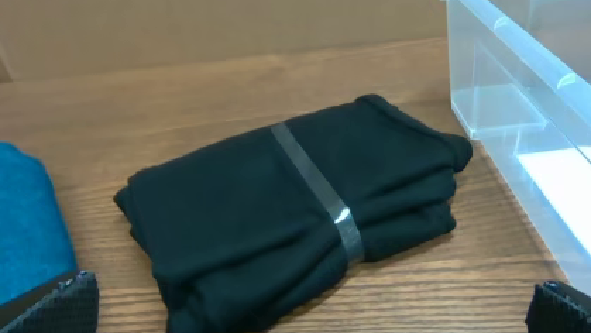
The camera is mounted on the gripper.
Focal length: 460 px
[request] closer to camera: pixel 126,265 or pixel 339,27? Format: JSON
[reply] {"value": "pixel 126,265"}
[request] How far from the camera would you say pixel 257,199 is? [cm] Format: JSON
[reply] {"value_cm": 31.5}
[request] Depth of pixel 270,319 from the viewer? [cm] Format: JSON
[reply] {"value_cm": 27.7}
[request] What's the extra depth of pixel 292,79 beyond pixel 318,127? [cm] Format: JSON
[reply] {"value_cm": 16.6}
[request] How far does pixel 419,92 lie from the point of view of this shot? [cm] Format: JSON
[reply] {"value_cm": 48.1}
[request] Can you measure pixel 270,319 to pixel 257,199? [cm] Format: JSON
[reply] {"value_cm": 7.8}
